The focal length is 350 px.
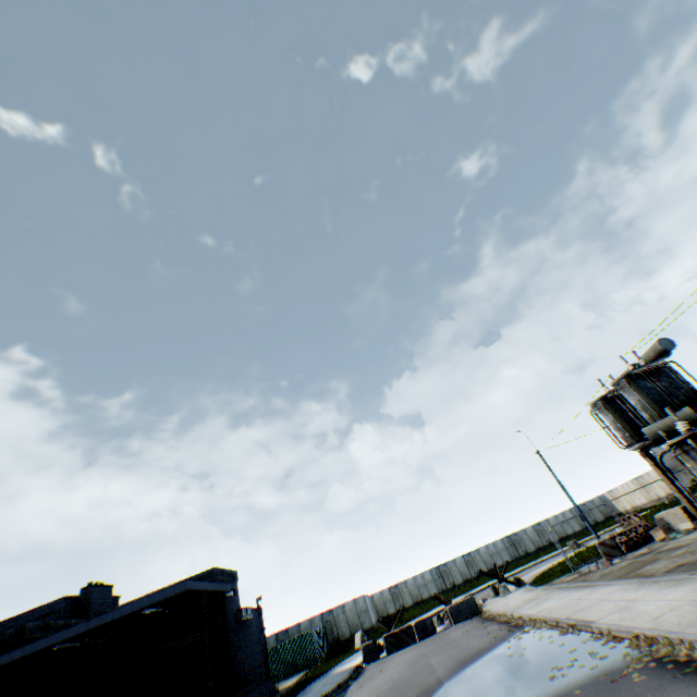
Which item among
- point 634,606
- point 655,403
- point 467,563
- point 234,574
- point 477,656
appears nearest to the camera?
point 634,606

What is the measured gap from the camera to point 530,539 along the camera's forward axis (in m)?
48.6

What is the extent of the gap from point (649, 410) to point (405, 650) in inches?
671

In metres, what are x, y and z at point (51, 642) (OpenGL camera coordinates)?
(-13.45, -13.30, -15.80)

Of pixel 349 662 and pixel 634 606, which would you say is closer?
pixel 634 606

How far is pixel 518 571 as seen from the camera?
35.1 metres

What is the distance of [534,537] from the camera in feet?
160

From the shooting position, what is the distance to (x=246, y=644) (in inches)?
880

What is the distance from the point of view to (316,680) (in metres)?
19.8

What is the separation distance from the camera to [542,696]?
644 cm

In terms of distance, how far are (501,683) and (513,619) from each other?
7.57 metres

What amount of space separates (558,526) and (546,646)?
4991 centimetres

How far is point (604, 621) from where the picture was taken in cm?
828

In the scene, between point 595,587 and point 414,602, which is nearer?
point 595,587

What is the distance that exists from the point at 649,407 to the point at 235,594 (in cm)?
2644

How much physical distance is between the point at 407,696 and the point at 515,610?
6.94 meters

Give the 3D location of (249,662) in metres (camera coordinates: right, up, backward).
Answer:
(-6.20, -19.76, -21.92)

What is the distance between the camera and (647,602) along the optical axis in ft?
27.1

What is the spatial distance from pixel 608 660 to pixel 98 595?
28.1 meters

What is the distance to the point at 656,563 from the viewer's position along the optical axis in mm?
11891

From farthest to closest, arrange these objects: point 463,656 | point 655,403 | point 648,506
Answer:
1. point 648,506
2. point 655,403
3. point 463,656

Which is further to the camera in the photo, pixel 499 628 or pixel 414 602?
pixel 414 602

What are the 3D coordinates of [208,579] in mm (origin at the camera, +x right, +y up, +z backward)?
(-8496, -14049, -21156)
